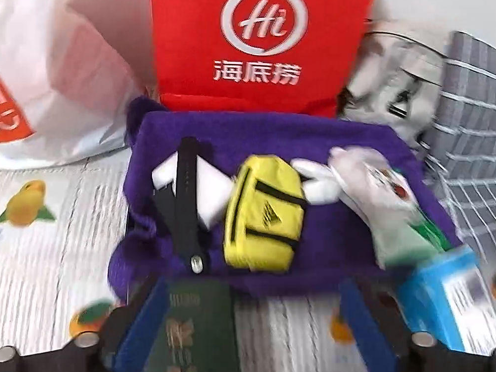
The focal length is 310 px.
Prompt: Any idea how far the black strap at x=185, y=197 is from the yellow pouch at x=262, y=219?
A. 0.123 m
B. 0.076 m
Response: B. 0.076 m

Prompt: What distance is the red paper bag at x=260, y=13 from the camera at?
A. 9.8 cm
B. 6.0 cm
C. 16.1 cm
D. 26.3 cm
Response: D. 26.3 cm

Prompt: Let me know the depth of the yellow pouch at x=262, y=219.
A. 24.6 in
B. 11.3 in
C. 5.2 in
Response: B. 11.3 in

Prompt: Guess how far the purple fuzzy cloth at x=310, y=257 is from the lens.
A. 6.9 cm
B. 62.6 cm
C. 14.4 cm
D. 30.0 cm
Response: D. 30.0 cm

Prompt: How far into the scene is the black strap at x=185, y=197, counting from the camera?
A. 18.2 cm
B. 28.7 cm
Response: B. 28.7 cm

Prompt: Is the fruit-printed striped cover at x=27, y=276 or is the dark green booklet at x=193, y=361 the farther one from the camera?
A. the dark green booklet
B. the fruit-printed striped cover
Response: B. the fruit-printed striped cover

